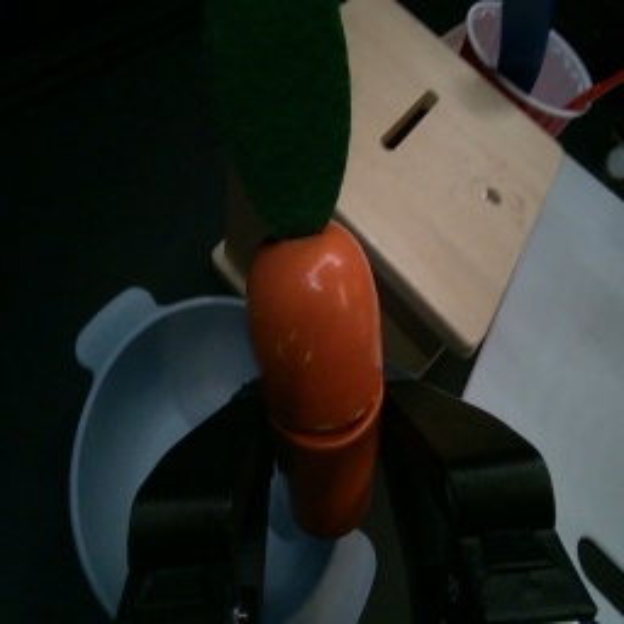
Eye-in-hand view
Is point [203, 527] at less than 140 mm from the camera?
yes
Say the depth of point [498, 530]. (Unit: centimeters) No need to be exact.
~7 cm
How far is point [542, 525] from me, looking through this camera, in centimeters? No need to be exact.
~7 cm
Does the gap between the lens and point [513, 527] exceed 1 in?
yes
